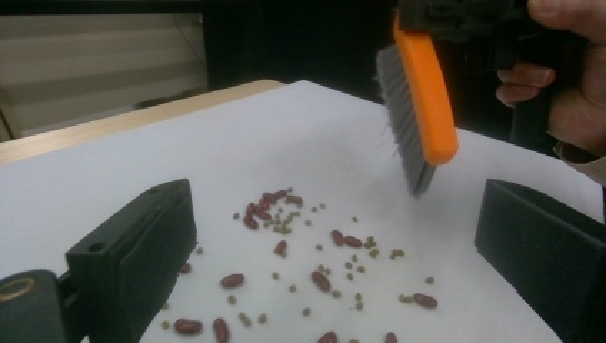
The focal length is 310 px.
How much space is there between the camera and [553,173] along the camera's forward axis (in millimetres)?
397

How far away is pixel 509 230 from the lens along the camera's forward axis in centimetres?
8.0

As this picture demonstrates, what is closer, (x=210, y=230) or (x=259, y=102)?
(x=210, y=230)

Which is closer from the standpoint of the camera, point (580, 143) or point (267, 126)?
point (580, 143)

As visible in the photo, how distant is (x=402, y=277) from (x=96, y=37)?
4.829 ft

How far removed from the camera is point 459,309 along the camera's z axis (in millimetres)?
215

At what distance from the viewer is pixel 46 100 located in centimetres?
119.1

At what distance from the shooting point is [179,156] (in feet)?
1.15

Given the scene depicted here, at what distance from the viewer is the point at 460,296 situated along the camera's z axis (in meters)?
0.22

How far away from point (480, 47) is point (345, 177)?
0.570 feet

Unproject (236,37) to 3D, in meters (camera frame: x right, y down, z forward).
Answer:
(-0.300, -0.601, 1.388)

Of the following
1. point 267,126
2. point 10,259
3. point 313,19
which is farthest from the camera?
point 313,19

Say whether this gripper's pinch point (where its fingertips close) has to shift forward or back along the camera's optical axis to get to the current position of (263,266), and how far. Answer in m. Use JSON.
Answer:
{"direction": "forward", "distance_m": 0.119}

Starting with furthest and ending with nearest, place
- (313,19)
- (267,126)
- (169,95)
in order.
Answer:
(169,95) > (313,19) > (267,126)

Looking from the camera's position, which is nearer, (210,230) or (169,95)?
(210,230)

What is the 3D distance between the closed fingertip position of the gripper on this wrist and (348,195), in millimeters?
208

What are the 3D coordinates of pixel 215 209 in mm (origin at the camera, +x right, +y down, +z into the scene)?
(-80, 34, 282)

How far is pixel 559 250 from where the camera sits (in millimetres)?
67

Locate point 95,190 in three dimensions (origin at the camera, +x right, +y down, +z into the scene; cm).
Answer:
(-19.5, 1.8, 28.8)

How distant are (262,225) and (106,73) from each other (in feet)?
4.53

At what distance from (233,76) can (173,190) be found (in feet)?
4.96

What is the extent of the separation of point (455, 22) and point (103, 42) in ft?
4.74

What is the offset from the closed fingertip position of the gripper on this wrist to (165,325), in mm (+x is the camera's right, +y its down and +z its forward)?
(-94, 86, 74)

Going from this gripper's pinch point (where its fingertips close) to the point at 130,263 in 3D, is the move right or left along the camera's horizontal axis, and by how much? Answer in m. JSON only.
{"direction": "left", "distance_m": 0.044}

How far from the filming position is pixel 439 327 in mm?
203

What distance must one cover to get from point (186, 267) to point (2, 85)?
135.3 cm

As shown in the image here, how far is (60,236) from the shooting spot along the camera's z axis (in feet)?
0.78
